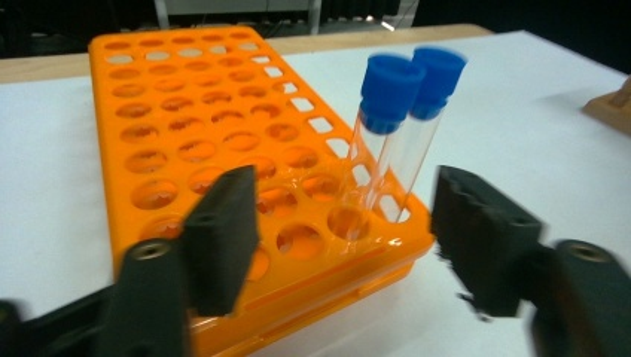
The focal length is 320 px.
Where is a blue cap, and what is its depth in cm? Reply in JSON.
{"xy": [393, 78], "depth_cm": 8.4}
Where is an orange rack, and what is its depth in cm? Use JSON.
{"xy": [209, 109], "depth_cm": 18.4}
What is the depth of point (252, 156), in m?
0.159
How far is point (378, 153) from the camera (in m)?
0.107
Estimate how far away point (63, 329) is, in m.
0.060
